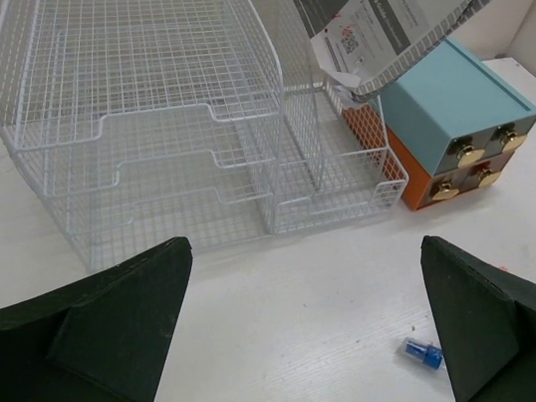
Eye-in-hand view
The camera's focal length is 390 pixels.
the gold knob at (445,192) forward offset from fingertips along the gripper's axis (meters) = 0.278
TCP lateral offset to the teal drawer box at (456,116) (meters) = 0.182 to the right
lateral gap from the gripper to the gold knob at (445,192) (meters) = 0.188 to the right
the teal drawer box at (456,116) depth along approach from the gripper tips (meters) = 0.313
